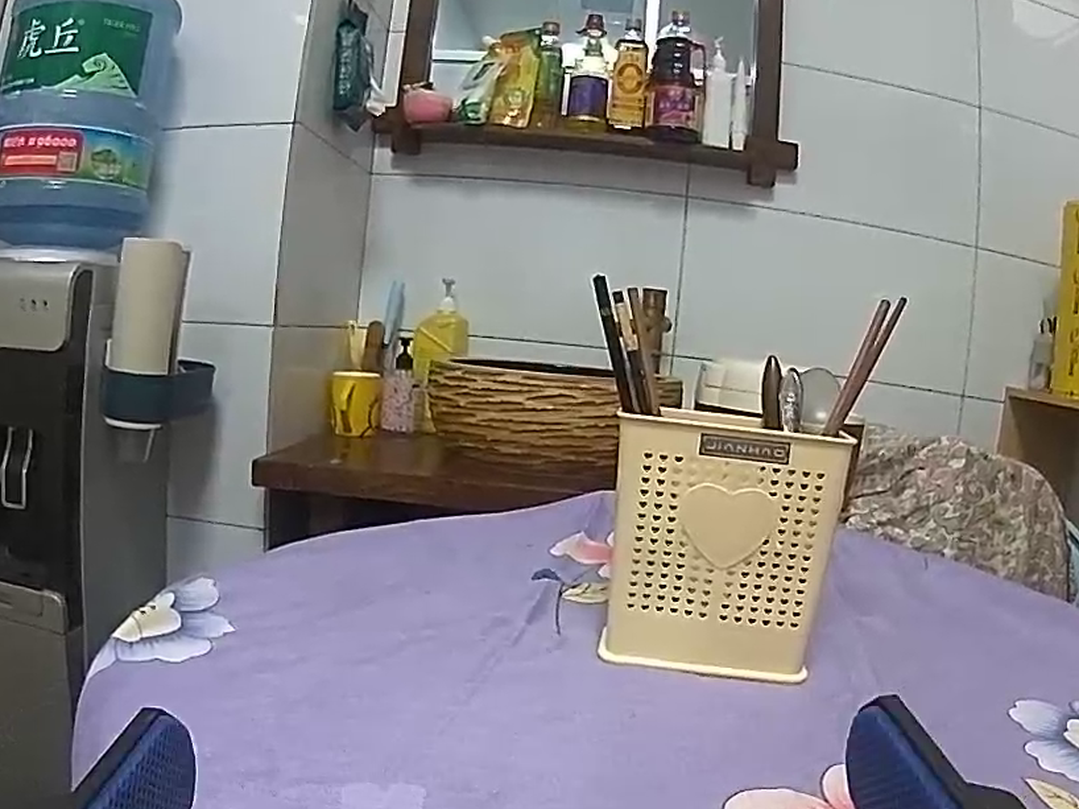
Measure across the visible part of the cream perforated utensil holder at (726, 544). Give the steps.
Physical size ≈ 12.9 cm
Opposite edges: (616, 532), (827, 559)
Apparent size = √((827 - 616)² + (559 - 532)²) = 213 px
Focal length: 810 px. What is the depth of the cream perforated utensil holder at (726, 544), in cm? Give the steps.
Distance = focal length · physical size / apparent size = 810 · 12.9 / 213 = 49.1 cm
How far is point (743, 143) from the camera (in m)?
1.340
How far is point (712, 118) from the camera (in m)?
1.309
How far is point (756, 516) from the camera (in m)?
0.461
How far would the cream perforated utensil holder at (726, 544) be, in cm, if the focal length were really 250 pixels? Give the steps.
Distance = focal length · physical size / apparent size = 250 · 12.9 / 213 = 15.1 cm
